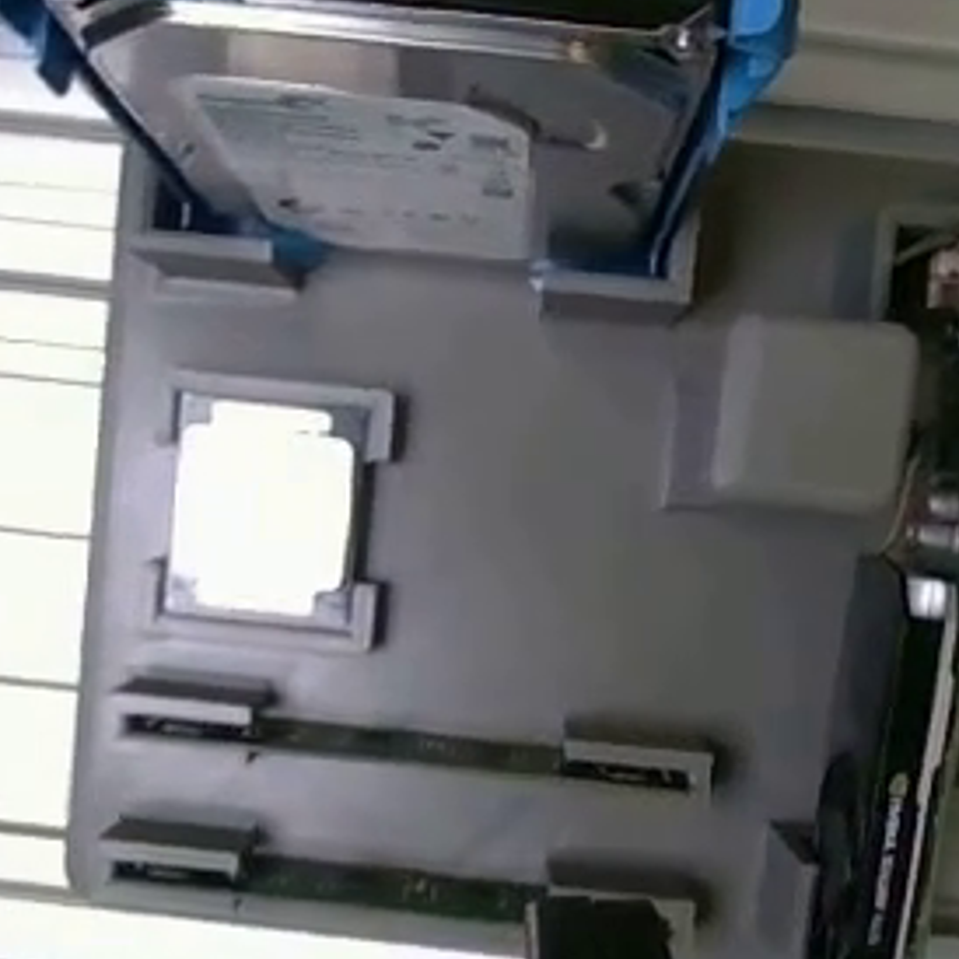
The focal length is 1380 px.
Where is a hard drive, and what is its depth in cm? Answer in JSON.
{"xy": [337, 68], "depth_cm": 21.1}
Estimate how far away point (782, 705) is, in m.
0.348
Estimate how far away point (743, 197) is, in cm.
34.0
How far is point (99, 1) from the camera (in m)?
0.203
